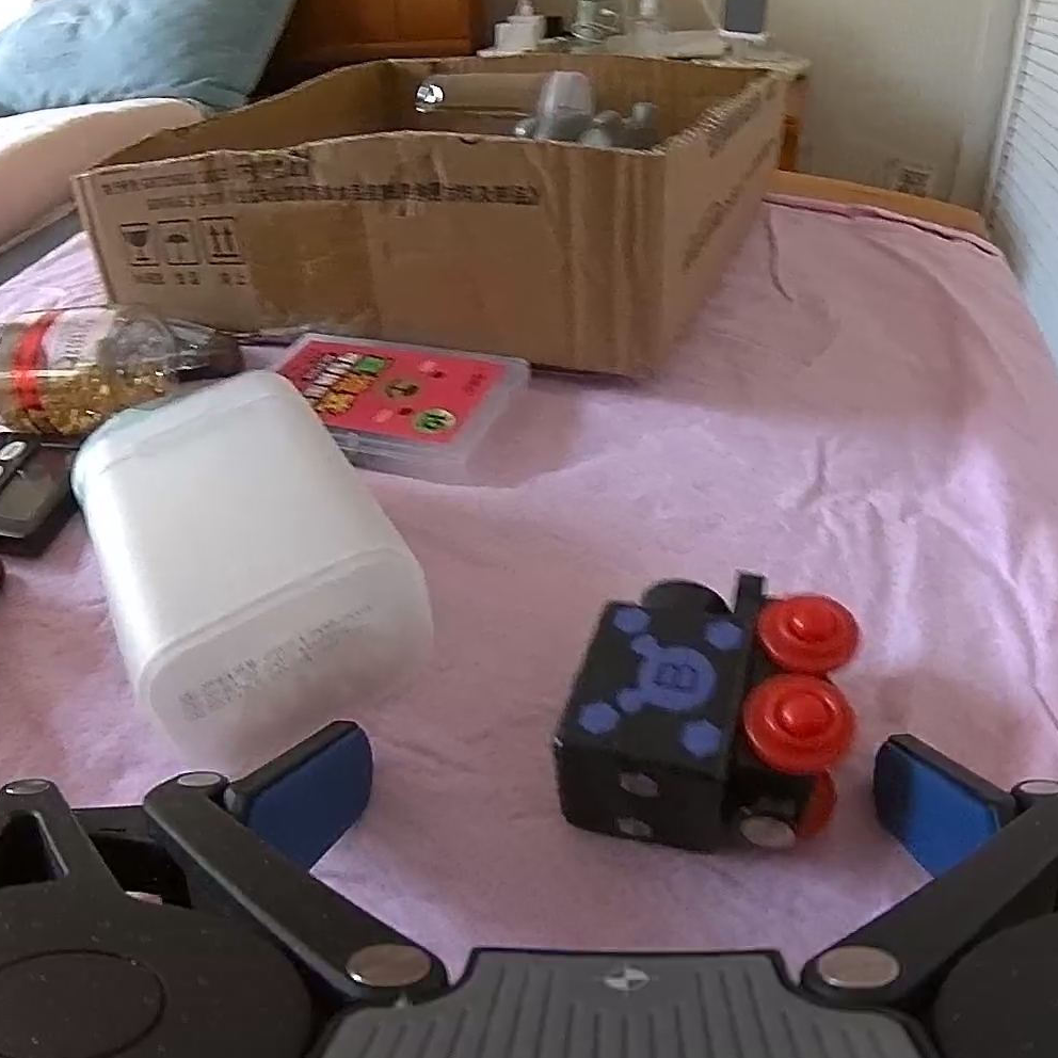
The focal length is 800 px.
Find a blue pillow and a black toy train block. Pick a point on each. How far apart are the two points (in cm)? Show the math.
Blue pillow: at (198, 19), depth ≈ 82.2 cm
Black toy train block: at (707, 722), depth ≈ 12.9 cm
Offset in the image plane ≈ 100.8 cm
Depth offset = 82.2 - 12.9 = 69.3 cm
Distance = √(offset in the image plane² + depth offset²) = √(100.8² + 69.3²) = 122.3 cm
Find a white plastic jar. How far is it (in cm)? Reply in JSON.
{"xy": [269, 602], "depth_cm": 13.1}
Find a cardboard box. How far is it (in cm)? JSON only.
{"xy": [322, 207], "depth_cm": 22.8}
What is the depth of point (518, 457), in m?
0.23
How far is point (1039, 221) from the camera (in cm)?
89.3
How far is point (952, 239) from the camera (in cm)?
38.2
